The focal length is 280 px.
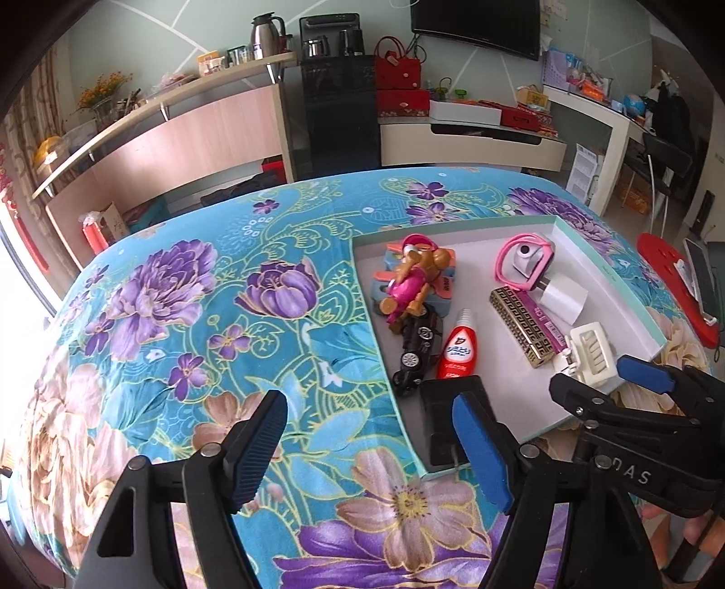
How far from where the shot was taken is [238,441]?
0.247ft

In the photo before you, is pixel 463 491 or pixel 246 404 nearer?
pixel 463 491

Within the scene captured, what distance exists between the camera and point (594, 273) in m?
0.260

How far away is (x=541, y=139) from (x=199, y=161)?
6.566 ft

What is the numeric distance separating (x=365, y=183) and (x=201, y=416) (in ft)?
1.287

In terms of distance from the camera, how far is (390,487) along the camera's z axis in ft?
0.503

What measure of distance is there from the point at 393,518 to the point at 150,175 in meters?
1.766

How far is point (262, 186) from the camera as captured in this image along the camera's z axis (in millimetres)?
1015

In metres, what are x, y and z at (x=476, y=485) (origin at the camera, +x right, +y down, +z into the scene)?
(0.072, 0.109, 0.150)

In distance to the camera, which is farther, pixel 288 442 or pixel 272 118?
pixel 272 118

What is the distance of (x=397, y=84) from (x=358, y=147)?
18.30 inches

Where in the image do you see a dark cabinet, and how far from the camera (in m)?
(340, 113), 0.991 m

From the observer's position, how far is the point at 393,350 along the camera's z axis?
8.66 inches

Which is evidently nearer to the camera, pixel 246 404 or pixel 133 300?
pixel 246 404

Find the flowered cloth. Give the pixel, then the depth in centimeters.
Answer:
(204, 317), 25.4 centimeters

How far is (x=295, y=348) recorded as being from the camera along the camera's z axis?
22.8 cm

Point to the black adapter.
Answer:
(447, 417)

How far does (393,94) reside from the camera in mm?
1096

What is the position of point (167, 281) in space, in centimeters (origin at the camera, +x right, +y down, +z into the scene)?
(-26.7, -5.1, 29.9)

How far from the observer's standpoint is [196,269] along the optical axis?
1.014ft
